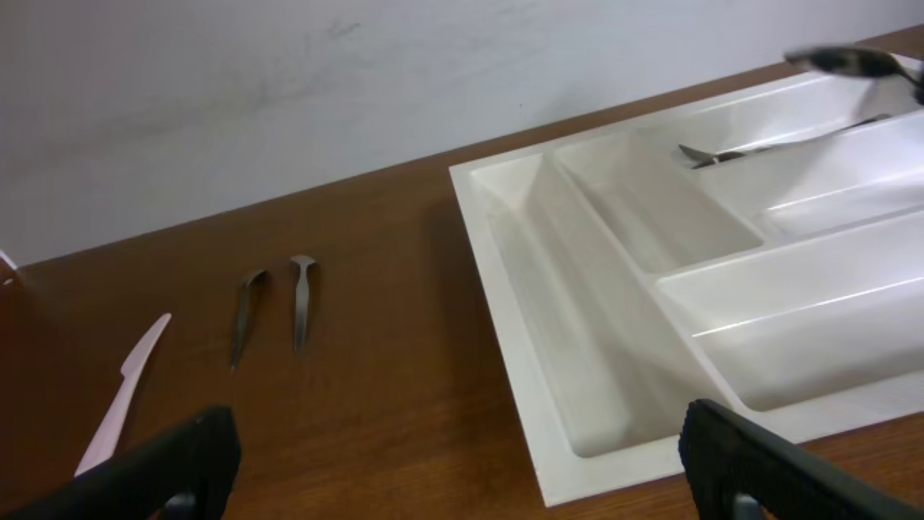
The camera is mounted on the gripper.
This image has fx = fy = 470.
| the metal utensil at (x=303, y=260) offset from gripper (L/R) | 16 centimetres to the left |
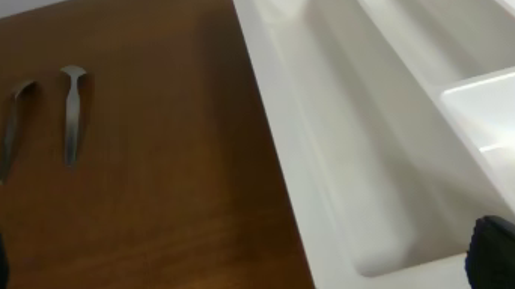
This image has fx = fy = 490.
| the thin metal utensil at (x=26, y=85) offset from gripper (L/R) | 20 centimetres to the left |
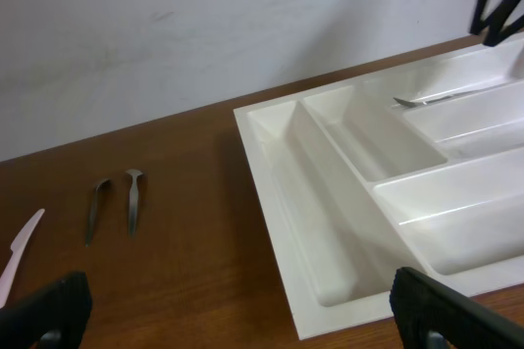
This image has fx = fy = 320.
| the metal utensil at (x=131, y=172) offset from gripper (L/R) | 17 centimetres to the left |
